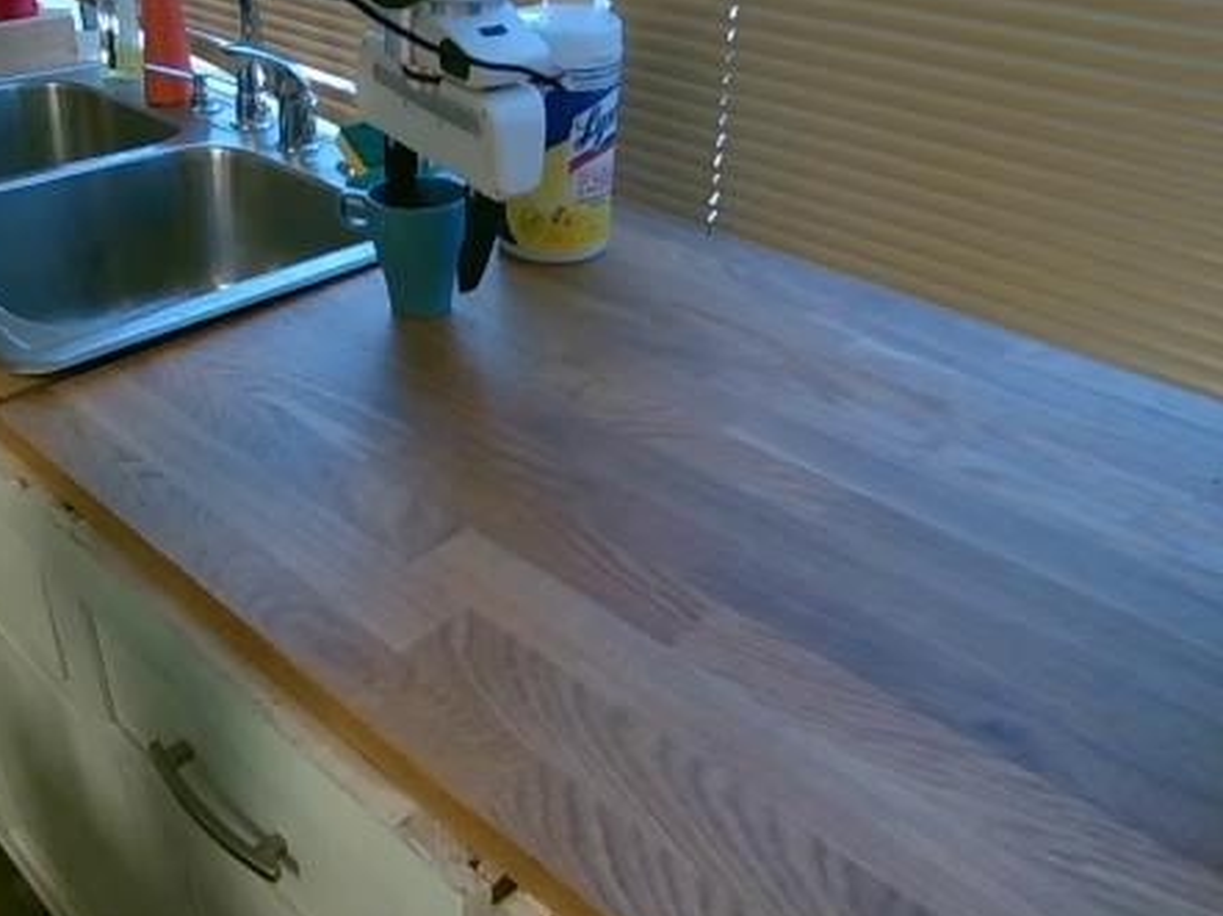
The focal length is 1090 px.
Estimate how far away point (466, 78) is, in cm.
71.6
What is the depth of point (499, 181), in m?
0.74
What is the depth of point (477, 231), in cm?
80.5
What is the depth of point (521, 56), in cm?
71.4
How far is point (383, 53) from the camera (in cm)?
81.8
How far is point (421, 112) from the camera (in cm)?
79.9
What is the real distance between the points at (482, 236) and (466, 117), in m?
0.09
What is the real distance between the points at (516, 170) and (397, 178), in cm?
16.3
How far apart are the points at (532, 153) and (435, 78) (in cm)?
8.9
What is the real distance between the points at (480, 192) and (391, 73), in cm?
12.5
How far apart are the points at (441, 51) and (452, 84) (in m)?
0.02
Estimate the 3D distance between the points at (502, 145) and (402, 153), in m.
0.15
